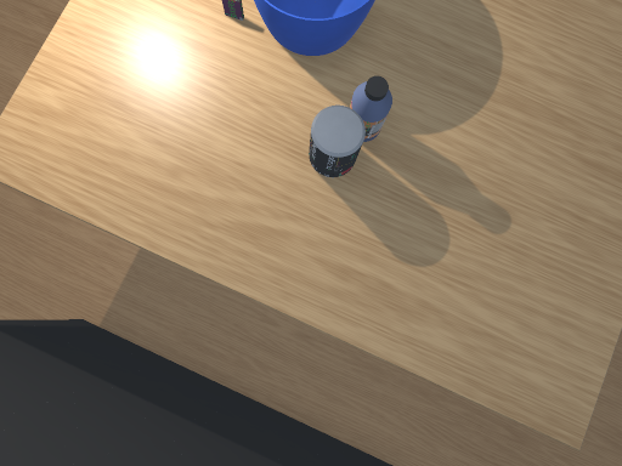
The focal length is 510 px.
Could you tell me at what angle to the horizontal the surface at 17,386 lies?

90 deg

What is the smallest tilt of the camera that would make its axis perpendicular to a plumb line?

80 deg

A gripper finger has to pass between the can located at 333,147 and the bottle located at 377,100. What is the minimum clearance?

0.6 centimeters

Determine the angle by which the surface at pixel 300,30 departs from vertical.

6 deg

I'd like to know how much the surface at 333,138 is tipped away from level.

0 deg

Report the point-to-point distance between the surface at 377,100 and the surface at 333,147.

8.5 centimeters

